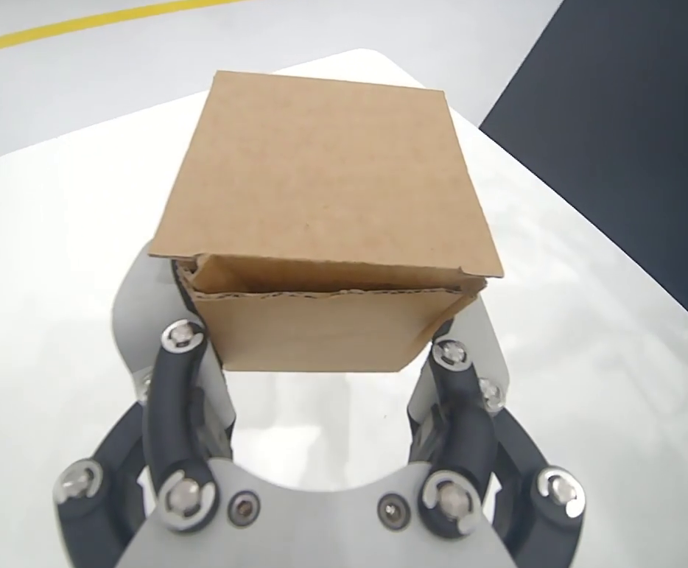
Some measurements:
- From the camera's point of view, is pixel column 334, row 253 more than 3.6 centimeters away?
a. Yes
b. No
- a.
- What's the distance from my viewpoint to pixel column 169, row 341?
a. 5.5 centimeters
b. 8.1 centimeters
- b.
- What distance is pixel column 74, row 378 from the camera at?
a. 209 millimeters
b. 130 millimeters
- a.
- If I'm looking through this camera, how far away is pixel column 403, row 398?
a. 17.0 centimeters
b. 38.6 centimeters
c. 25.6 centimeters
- c.
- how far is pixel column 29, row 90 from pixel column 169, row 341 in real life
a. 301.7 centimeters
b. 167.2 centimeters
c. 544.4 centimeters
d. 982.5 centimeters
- b.
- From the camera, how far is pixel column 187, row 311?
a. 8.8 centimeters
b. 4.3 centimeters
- a.
